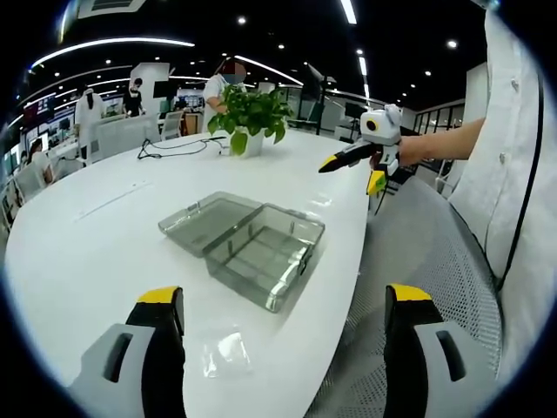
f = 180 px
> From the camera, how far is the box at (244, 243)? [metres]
0.297 metres
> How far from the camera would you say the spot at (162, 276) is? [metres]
0.207 metres
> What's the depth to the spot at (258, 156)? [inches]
30.4 inches
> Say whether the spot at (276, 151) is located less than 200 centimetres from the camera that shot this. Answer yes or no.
yes
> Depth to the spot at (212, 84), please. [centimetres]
122.8 centimetres
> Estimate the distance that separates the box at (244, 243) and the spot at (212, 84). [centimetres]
155.3 centimetres
